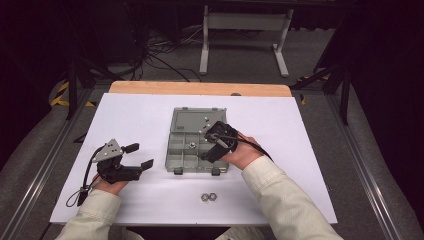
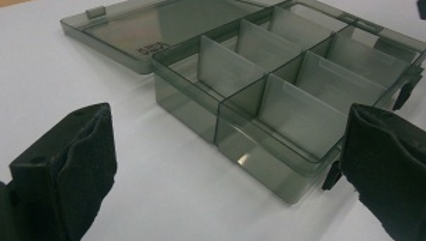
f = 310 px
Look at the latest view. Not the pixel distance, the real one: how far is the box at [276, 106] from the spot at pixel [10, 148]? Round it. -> Around 18 cm.
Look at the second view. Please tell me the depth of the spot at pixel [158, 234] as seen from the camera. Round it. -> Around 16 cm.
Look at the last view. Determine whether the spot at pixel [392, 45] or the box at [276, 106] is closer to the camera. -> The box at [276, 106].
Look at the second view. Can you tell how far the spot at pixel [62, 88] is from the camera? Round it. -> Around 24 cm.
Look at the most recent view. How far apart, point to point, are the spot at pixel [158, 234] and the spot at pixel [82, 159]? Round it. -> Around 10 cm.
